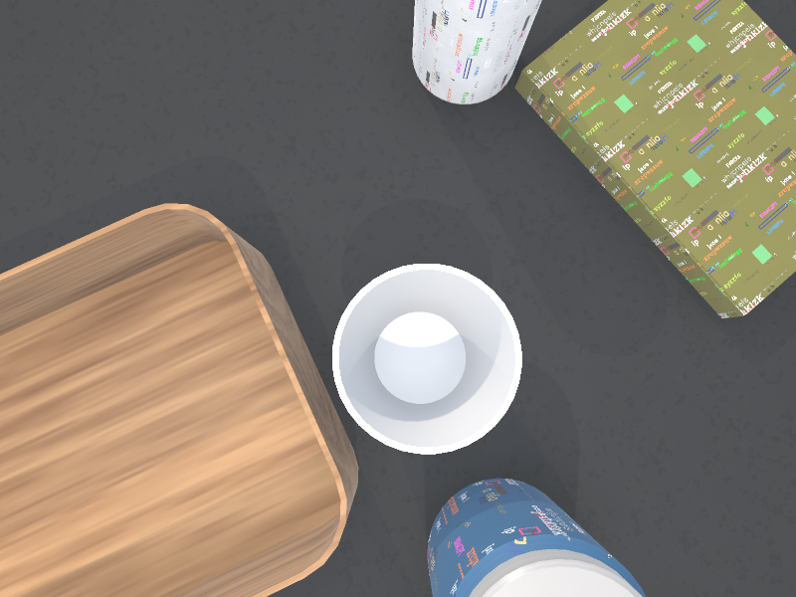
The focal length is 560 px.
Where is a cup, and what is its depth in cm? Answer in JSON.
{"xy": [427, 358], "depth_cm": 34.0}
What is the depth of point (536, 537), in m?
0.224
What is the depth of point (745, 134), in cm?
33.5
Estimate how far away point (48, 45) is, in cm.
36.5
